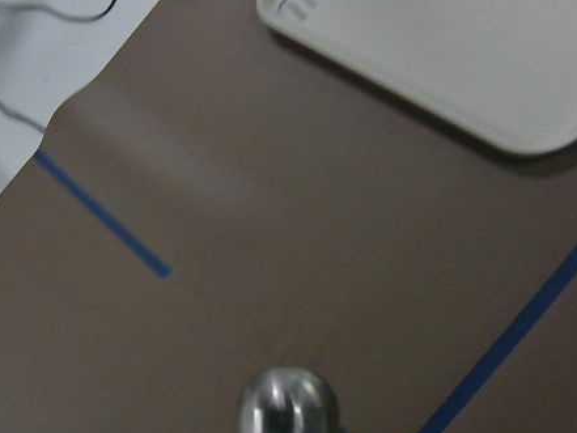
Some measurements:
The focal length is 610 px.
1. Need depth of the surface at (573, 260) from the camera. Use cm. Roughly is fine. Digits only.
36
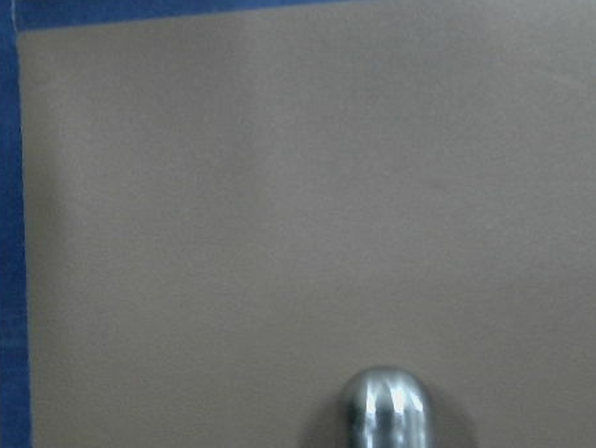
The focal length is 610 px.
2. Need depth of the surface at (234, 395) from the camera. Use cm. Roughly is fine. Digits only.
16
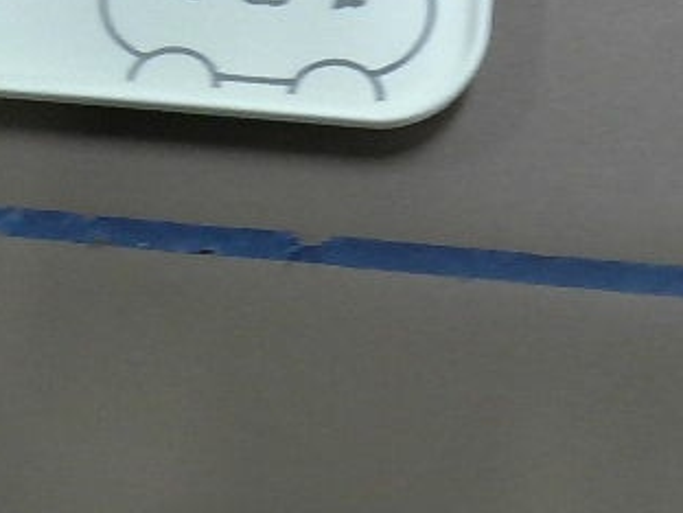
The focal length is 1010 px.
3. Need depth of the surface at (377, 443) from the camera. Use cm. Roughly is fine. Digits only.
31
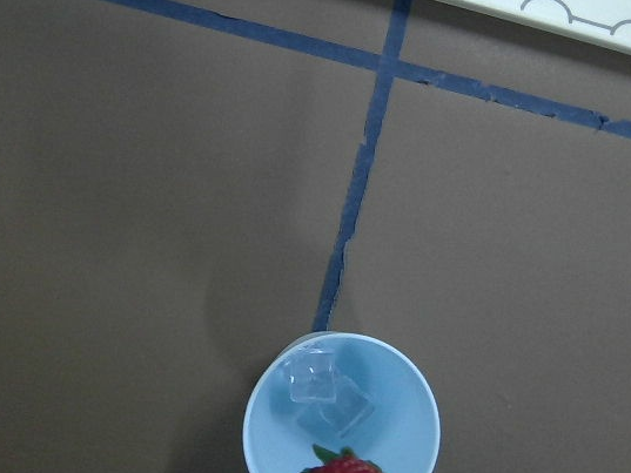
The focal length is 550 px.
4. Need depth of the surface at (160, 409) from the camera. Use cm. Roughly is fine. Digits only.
29
